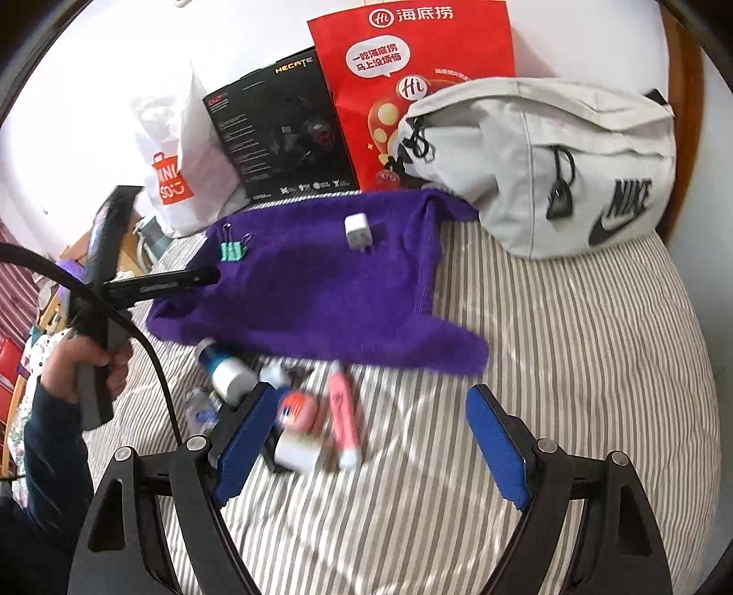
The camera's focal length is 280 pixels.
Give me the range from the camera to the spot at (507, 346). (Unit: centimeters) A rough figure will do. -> Roughly 21 cm.
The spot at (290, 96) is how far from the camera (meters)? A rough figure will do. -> Roughly 0.29 m.
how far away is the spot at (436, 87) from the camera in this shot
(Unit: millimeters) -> Roughly 236 mm.
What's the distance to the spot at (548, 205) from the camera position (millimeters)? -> Roughly 195 mm.
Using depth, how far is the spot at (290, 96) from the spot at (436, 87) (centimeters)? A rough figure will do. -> Roughly 19 cm.
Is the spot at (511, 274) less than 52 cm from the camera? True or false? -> True.
